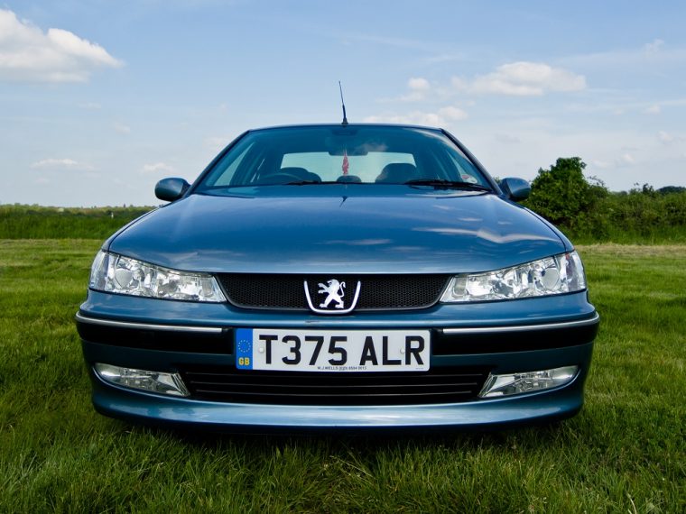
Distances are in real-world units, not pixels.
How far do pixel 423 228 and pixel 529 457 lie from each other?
0.79 metres

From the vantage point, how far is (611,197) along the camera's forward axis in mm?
20094

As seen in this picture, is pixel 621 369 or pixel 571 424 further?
pixel 621 369

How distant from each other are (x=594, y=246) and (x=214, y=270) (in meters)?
15.6

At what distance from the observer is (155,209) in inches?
105

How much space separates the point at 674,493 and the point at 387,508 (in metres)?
0.82

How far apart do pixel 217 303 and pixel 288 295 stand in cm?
21

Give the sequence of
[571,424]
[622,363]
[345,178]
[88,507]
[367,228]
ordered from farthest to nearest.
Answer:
[622,363], [345,178], [571,424], [367,228], [88,507]

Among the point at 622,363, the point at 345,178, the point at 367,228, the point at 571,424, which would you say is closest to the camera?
the point at 367,228

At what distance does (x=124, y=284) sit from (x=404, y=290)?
0.86 metres

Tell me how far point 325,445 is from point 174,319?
70 cm

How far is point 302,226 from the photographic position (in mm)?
2117

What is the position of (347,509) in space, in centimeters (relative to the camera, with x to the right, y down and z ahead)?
(1, 69, 183)

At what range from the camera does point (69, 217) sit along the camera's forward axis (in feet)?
74.6

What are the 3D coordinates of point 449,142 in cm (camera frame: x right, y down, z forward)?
(54, -58, 341)

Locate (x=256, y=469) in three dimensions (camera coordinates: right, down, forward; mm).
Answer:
(-266, 656, 2078)

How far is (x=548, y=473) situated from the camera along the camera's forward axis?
195 cm

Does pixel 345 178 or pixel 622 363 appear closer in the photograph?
pixel 345 178

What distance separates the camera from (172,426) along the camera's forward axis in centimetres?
199

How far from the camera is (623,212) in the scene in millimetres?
19578

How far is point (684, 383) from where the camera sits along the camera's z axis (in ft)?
10.0

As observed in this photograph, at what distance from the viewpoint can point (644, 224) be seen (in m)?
19.5

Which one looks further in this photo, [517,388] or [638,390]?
[638,390]
